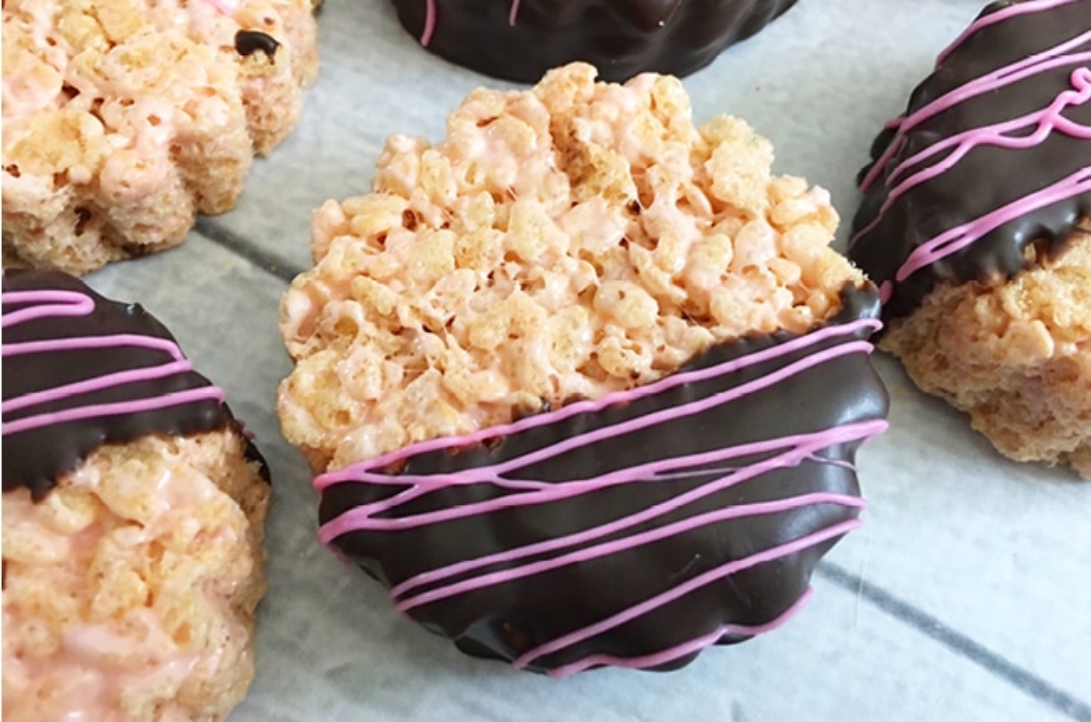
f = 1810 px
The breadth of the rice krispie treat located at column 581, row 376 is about three inches.
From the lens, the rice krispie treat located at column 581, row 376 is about eight inches away.
